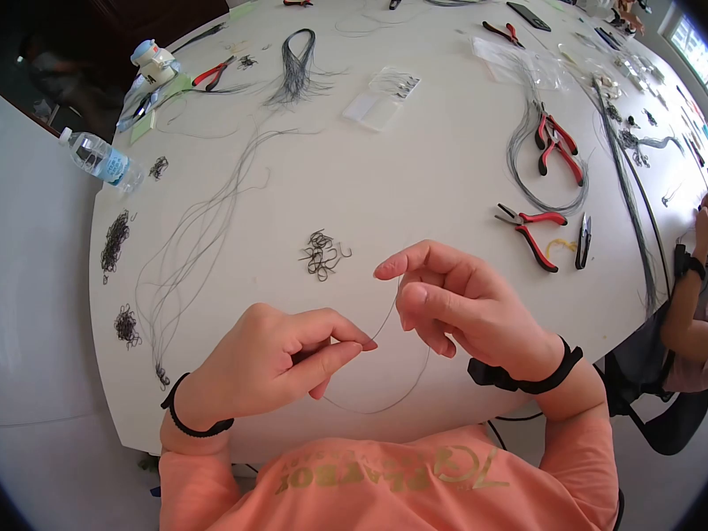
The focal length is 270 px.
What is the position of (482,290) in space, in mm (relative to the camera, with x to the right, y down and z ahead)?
(90, 18, 176)

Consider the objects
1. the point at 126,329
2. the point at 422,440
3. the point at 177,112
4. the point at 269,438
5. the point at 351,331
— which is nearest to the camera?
the point at 351,331

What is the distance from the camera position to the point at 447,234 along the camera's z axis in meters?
0.32

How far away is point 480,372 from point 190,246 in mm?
418

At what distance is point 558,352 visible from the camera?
17.6 cm

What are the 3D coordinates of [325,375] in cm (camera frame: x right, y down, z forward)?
(-1.9, 7.3, 17.1)

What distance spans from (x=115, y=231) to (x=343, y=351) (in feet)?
1.68

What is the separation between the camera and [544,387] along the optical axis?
19.8cm

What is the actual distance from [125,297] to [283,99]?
0.44m

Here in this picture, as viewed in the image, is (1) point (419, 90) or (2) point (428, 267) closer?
(2) point (428, 267)

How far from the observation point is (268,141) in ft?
1.21

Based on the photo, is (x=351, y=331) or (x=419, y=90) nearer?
(x=351, y=331)

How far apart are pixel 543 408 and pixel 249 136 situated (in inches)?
22.36

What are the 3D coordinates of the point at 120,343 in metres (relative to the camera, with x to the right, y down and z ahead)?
(-0.415, 0.140, 0.333)

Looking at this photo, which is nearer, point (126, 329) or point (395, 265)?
point (395, 265)

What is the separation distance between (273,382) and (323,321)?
5.1 cm

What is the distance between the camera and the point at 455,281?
0.19 metres

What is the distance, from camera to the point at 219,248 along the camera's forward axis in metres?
0.35

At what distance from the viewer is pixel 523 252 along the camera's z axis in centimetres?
30.7

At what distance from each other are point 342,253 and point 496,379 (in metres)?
0.23

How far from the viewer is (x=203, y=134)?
1.281ft

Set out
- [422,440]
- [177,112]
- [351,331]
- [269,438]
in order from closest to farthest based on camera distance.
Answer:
[351,331], [422,440], [269,438], [177,112]

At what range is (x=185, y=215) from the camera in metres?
0.36
